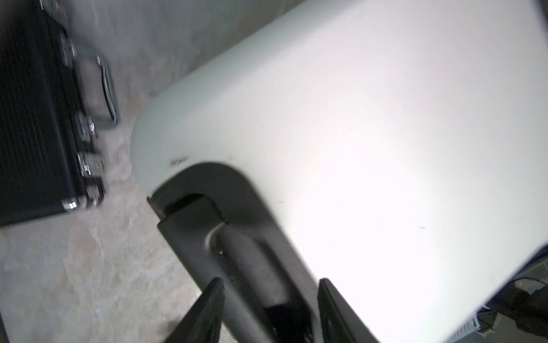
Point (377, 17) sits 4 inches from the camera.
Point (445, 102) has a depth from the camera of 5 inches.
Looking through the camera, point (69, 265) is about 11 inches away.
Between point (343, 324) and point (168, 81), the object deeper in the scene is point (168, 81).
